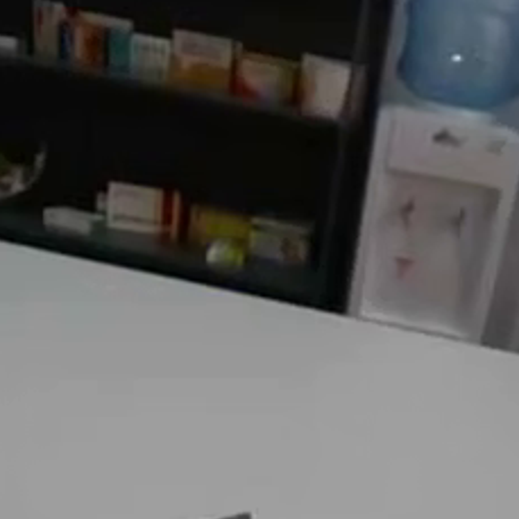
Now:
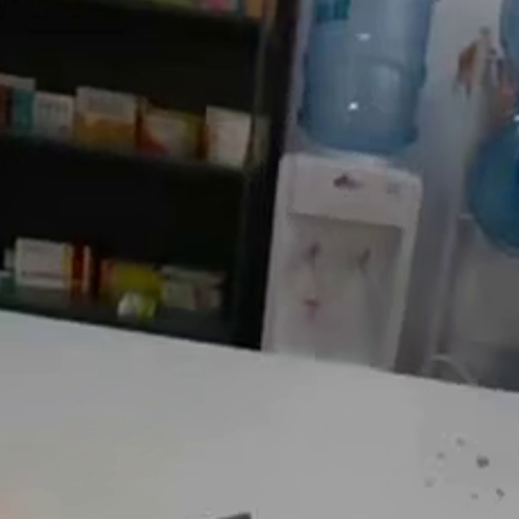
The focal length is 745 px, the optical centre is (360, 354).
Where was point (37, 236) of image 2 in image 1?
[129, 180]
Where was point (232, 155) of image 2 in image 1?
[328, 104]
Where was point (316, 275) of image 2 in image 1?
[408, 233]
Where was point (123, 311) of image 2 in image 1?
[212, 258]
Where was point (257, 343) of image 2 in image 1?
[343, 300]
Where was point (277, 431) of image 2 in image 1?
[403, 413]
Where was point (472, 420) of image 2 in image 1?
out of view
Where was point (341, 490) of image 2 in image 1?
[475, 483]
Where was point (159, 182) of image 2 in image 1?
[252, 130]
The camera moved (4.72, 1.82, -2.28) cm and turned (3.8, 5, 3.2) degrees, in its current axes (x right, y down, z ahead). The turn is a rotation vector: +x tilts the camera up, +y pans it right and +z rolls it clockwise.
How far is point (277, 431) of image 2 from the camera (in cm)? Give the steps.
Match in image 1: (403, 413)
Lens distortion: small
Corrected for the turn = (403, 413) rotated by (-3.8, -5, -3.2) degrees = (343, 462)
Parallax in x = 343 - 277 = 66 px
Pixels from centre = 343 - 360 = -17 px
Depth = (focal length * move right - pixels from centre * move ahead) / parallax = (745 * 4.72 - (-17) * (-2.28)) / 66 = (3516.4 - 38.76) / 66 = 3477.64 / 66 = 52.7 cm
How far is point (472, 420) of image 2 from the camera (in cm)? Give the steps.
Match in image 1: out of view, so can't triangulate
Depth by eye: about 59.7 cm
